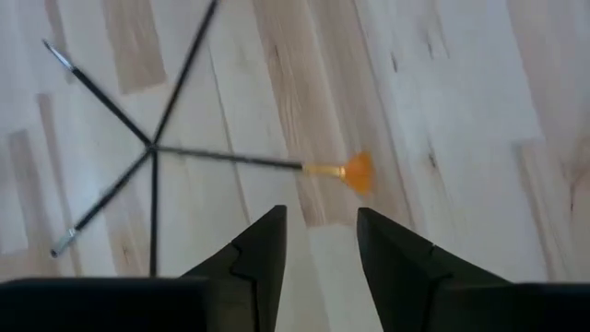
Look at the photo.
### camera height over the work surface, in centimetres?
approximately 23.1 centimetres

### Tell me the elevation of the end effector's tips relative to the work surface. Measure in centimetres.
approximately 12.2 centimetres

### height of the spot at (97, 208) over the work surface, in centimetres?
approximately 0.0 centimetres

